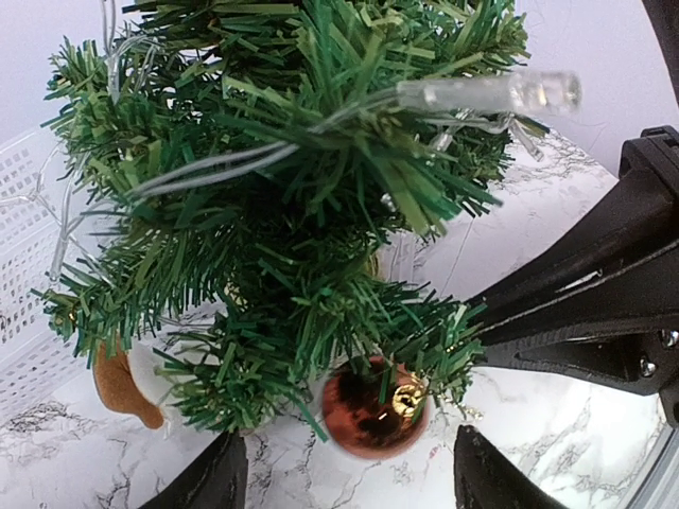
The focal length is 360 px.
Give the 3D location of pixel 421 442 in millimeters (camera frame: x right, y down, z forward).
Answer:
(51, 123, 219)

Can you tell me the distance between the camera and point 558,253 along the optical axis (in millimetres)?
94

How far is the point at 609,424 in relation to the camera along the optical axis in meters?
0.224

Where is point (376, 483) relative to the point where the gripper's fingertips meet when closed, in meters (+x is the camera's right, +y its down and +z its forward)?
(0.018, 0.090, 0.108)

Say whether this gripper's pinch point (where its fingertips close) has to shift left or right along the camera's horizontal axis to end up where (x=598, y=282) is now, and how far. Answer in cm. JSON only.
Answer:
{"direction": "right", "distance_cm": 7.0}

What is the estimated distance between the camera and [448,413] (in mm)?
233

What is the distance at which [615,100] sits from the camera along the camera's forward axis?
46.0cm

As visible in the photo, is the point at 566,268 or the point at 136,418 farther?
the point at 136,418

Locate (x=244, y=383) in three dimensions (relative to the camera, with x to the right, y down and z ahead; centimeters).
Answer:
(-2.6, 3.1, 8.5)

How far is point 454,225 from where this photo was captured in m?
0.348

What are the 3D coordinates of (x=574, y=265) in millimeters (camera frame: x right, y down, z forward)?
(66, 1, 89)

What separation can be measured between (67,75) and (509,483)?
0.595 feet

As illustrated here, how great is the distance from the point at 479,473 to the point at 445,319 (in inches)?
1.79

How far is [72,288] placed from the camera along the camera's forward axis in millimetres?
110

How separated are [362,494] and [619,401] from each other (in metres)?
0.237

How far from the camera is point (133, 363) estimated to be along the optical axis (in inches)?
5.99

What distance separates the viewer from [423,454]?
0.702 ft

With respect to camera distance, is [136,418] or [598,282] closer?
[598,282]

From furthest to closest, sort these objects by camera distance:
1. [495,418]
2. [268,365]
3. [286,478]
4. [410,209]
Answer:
[495,418]
[286,478]
[268,365]
[410,209]

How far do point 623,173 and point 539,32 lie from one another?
65.1 centimetres

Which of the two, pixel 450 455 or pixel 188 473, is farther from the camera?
pixel 450 455

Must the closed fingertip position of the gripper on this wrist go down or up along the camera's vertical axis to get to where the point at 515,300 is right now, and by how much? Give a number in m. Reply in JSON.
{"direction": "up", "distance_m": 0.041}

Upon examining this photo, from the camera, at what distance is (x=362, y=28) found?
0.068m

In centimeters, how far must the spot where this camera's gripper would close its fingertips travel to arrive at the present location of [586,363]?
8.3

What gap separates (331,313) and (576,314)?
67 mm

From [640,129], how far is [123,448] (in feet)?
2.581

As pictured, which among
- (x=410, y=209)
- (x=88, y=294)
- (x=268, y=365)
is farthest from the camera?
(x=88, y=294)
